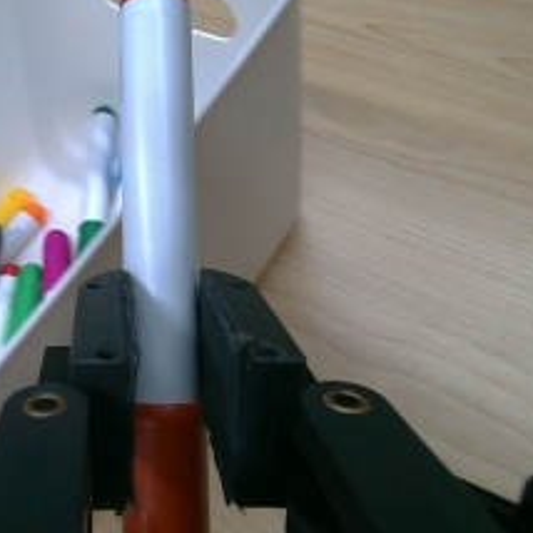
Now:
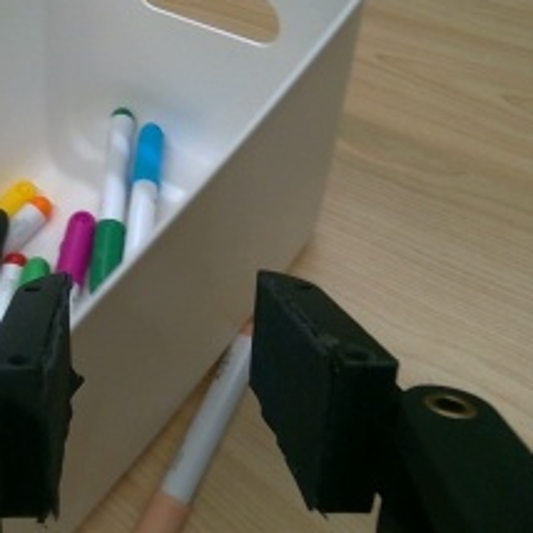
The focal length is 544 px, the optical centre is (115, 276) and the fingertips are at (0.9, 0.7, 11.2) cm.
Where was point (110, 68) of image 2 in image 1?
[88, 69]
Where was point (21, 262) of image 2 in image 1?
[14, 272]
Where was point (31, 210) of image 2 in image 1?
[24, 217]
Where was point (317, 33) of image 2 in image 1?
[257, 23]
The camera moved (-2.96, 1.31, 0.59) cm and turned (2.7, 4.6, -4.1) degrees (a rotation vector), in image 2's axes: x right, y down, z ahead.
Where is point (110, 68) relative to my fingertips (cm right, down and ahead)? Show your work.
Same point in image 1: (88, 69)
Lens distortion: small
Corrected for the turn = (88, 69) rotated by (-2.7, -4.6, 4.1) degrees = (59, 94)
Disparity in x = 59 - 110 = -51 px
Pixels from centre = 59 - 115 = -56 px
Depth = (focal length * move right - pixels from centre * move ahead) / disparity = (544 * (-2.96) - (-56) * 0.59) / (-51) = (-1610.24 - (-33.04)) / (-51) = -1577.2 / (-51) = 30.9 cm
Right of the camera = (x - centre x) * depth / focal length = (110 - 115) * 30.9 / 544 = -0.3 cm
Down from the camera = (y - centre y) * depth / focal length = (68 - 276) * 30.9 / 544 = -11.8 cm
Offset = (right, down, depth) - fingertips = (-0.3, -11.8, 30.9) - (0.9, 0.7, 11.2) = (-1.2, -12.5, 19.7) cm
Is that point where the fingertips would close? no
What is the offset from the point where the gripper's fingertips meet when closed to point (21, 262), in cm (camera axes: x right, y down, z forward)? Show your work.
Same point in image 1: (14, 272)
Lens distortion: small
Corrected for the turn = (14, 272) rotated by (-2.7, -4.6, 4.1) degrees = (-32, 289)
Disparity in x = -32 - 21 = -53 px
Pixels from centre = -32 - 115 = -147 px
Depth = (focal length * move right - pixels from centre * move ahead) / disparity = (544 * (-2.96) - (-147) * 0.59) / (-53) = (-1610.24 - (-86.73)) / (-53) = -1523.51 / (-53) = 28.7 cm
Right of the camera = (x - centre x) * depth / focal length = (21 - 115) * 28.7 / 544 = -5.0 cm
Down from the camera = (y - centre y) * depth / focal length = (262 - 276) * 28.7 / 544 = -0.7 cm
Offset = (right, down, depth) - fingertips = (-5.0, -0.7, 28.7) - (0.9, 0.7, 11.2) = (-5.9, -1.4, 17.5) cm
Is that point where the fingertips would close? no
